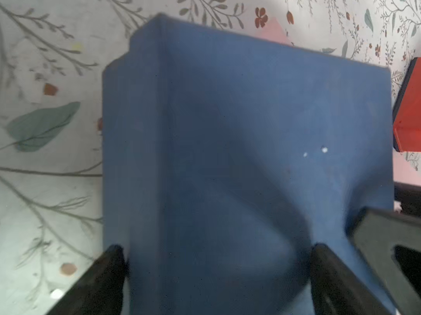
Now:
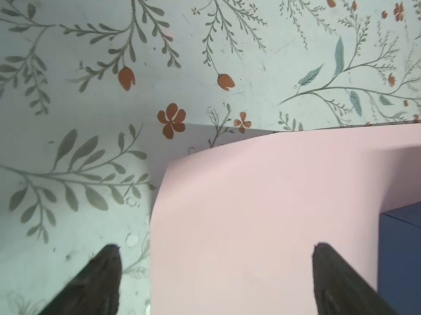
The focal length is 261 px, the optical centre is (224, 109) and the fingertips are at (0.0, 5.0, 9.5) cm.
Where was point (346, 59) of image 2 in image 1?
[347, 56]
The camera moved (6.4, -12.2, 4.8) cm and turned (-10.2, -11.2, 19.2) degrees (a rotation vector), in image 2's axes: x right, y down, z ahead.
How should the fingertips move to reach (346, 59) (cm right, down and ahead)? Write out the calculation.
In image 1: (347, 56)
Lens distortion: small
Corrected for the turn = (347, 56) rotated by (10.2, 11.2, -19.2) degrees = (389, -60)
Disparity in y = -60 - 59 = -119 px
Pixels from centre = -60 - 109 = -169 px
Depth = (focal length * move down - pixels from centre * move ahead) / disparity = (261 * (-12.2) - (-169) * 4.8) / (-119) = (-3184.2 - (-811.2)) / (-119) = -2373 / (-119) = 19.9 cm
Right of the camera ~ 9.4 cm
Down from the camera ~ -3.6 cm
Offset = (right, down, depth) - fingertips = (9.4, -3.6, 19.9) - (0.0, 5.0, 9.5) = (9.4, -8.6, 10.4) cm
Between the fingers? no
